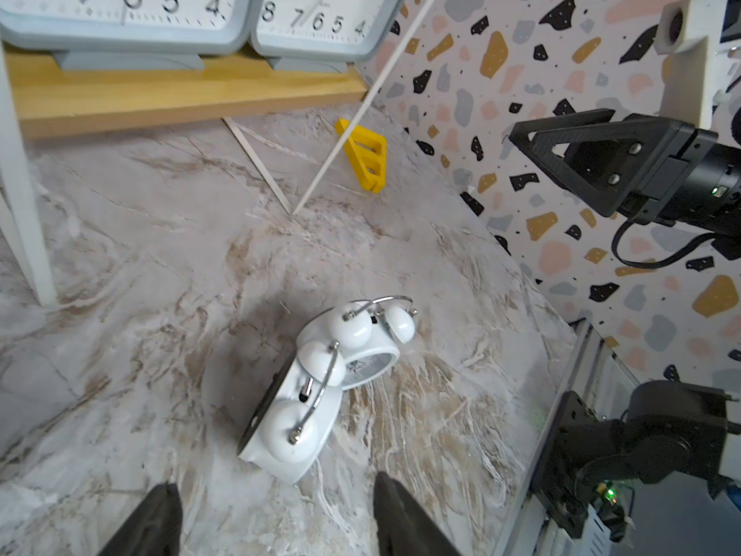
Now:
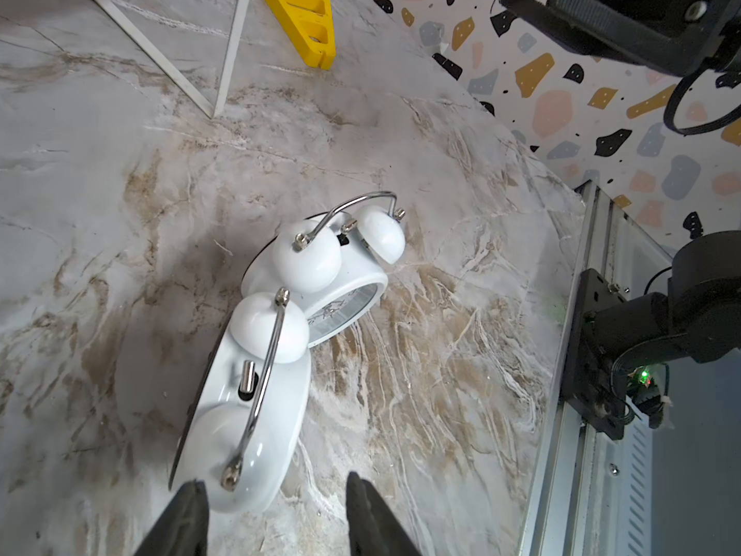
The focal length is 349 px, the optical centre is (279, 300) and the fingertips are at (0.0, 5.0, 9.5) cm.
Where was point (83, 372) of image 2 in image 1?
[184, 368]
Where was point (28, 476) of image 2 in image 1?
[143, 426]
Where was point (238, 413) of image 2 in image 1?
[300, 405]
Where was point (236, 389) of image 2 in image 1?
[298, 393]
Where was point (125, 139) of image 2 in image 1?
[232, 219]
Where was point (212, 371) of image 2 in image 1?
[285, 379]
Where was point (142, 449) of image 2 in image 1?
[213, 430]
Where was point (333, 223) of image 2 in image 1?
[370, 308]
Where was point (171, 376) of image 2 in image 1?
[238, 386]
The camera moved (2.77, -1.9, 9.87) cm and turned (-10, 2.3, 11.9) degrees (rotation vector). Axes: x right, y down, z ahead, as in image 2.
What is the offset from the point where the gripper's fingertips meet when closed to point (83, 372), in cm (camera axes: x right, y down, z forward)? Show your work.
Same point in image 1: (184, 368)
Lens distortion: small
Without the rotation = (184, 368) rotated by (10, -2.3, -11.9) degrees = (181, 326)
Disparity in x = 181 - 83 = 98 px
Pixels from centre = 181 - 279 = -98 px
Depth = (focal length * move right - pixels from centre * move ahead) / disparity = (349 * 2.77 - (-98) * 9.87) / 98 = (966.73 - (-967.26)) / 98 = 1933.99 / 98 = 19.7 cm
Right of the camera: about -11.1 cm
Down from the camera: about 3.8 cm
From the fingertips = (right, down, depth) - fingertips = (-11.1, 3.8, 19.7) - (0.0, 5.0, 9.5) = (-11.1, -1.2, 10.2) cm
Between the fingers? no
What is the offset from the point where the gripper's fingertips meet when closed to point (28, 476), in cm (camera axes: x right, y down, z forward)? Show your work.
Same point in image 1: (143, 426)
Lens distortion: small
Without the rotation = (143, 426) rotated by (10, -2.3, -11.9) degrees = (156, 388)
Disparity in x = 156 - 28 = 128 px
Pixels from centre = 156 - 279 = -123 px
Depth = (focal length * move right - pixels from centre * move ahead) / disparity = (349 * 2.77 - (-123) * 9.87) / 128 = (966.73 - (-1214.01)) / 128 = 2180.74 / 128 = 17.0 cm
Right of the camera: about -12.3 cm
Down from the camera: about 8.0 cm
From the fingertips = (right, down, depth) - fingertips = (-12.3, 8.0, 17.0) - (0.0, 5.0, 9.5) = (-12.3, 3.0, 7.5) cm
Between the fingers? no
